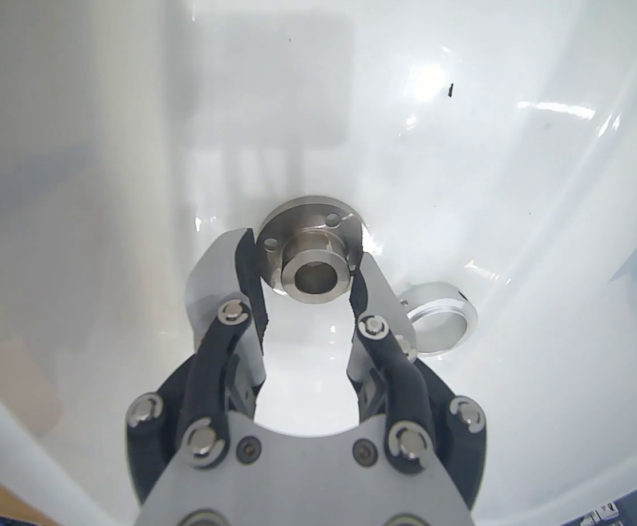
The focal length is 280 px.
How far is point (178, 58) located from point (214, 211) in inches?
2.27

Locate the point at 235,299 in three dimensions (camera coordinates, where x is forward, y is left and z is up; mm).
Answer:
(90, 28, -12)

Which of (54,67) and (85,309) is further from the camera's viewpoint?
(85,309)

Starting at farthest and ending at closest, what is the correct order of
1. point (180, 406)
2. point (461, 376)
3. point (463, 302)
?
point (461, 376), point (463, 302), point (180, 406)

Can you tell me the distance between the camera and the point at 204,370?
0.072 meters

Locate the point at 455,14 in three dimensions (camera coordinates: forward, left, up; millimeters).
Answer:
(88, -46, 84)

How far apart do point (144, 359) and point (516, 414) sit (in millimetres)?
330

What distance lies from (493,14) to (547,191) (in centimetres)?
8.2

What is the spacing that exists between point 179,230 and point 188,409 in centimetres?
8.6

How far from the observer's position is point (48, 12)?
2.52 inches

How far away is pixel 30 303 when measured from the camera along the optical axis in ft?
0.258

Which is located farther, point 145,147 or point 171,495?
point 145,147

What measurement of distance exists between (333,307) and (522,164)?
0.115m

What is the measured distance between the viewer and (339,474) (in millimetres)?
56

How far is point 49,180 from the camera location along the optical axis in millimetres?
78

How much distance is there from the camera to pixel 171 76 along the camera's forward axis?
9.1cm

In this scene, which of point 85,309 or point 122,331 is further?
point 122,331

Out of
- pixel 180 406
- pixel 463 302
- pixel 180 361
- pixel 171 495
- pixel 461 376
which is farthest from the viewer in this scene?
pixel 461 376

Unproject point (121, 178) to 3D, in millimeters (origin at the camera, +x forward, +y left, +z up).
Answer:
(108, 83, 36)

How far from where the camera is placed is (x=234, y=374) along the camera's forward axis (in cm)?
7.8

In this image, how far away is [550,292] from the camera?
0.170 meters

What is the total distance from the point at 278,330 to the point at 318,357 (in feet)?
0.128

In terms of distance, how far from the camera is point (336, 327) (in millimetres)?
172
